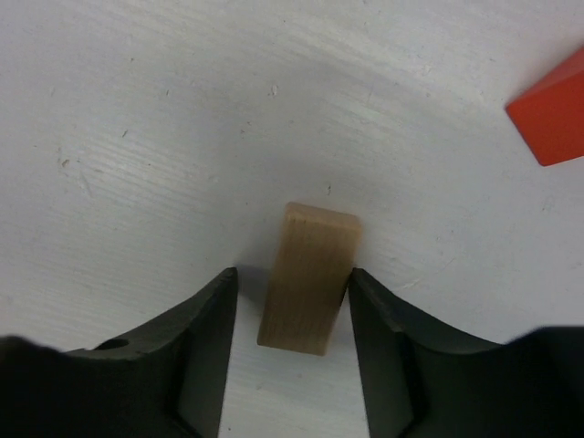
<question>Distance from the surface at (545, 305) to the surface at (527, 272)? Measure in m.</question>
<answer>Estimated: 0.019 m.</answer>
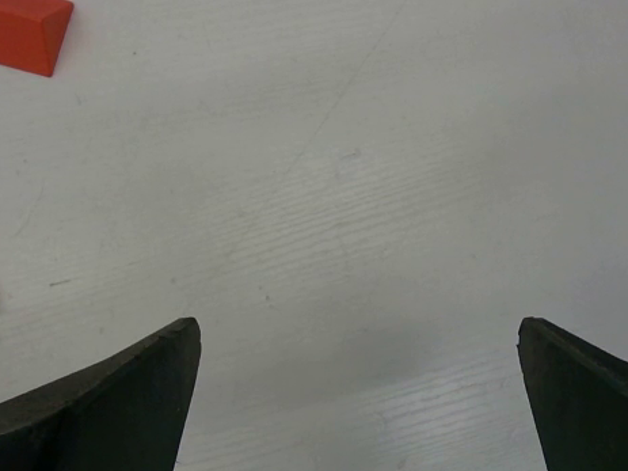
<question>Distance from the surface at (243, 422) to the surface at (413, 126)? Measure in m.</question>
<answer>Estimated: 0.158 m.</answer>
